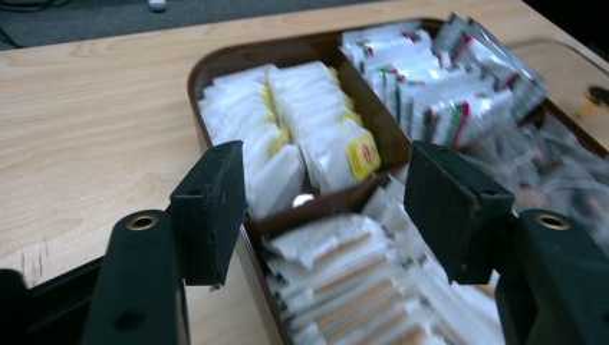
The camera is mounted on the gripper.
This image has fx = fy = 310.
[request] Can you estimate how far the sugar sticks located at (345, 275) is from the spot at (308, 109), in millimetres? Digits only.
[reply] 121
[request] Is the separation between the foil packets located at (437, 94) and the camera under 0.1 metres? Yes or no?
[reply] no
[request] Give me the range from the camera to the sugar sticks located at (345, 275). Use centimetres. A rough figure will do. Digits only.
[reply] 15
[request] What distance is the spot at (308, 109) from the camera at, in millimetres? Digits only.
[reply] 226
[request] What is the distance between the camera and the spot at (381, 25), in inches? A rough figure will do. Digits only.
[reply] 11
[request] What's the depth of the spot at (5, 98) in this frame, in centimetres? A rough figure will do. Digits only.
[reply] 25
